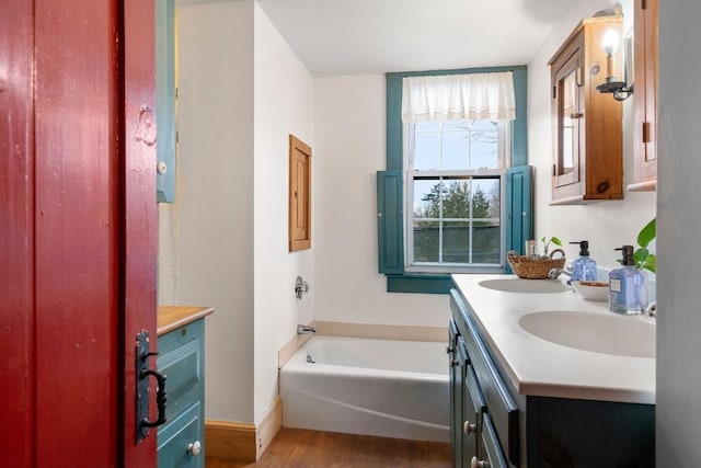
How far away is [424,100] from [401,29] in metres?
0.70

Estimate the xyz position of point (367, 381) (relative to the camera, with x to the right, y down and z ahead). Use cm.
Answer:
(10, 87, 230)

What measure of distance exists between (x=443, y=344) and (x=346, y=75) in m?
2.19

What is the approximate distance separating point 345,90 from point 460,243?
1.51m

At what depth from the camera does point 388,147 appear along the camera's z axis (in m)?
3.03

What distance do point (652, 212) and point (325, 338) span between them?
227 centimetres

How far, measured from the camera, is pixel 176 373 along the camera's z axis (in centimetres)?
117

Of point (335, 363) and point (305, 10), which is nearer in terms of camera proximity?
point (305, 10)

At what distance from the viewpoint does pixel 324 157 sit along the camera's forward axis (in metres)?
3.12

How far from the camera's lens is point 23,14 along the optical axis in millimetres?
511

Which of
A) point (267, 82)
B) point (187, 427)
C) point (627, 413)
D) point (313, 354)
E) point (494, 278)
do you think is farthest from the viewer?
point (313, 354)

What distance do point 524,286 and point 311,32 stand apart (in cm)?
188

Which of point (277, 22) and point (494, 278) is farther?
point (277, 22)

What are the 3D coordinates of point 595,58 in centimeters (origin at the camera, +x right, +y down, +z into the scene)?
(95, -68, 151)

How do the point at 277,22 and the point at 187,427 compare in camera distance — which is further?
the point at 277,22

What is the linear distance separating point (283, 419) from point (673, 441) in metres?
2.20

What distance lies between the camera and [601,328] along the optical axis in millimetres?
1138

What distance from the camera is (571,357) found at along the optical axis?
769 mm

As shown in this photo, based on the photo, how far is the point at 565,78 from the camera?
5.84 ft

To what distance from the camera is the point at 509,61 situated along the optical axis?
280cm

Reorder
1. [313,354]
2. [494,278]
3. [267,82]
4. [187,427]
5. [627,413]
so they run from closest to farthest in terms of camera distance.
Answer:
1. [627,413]
2. [187,427]
3. [494,278]
4. [267,82]
5. [313,354]

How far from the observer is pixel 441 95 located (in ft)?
9.61

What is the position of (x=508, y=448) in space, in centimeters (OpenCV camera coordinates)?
(30, 41, 75)
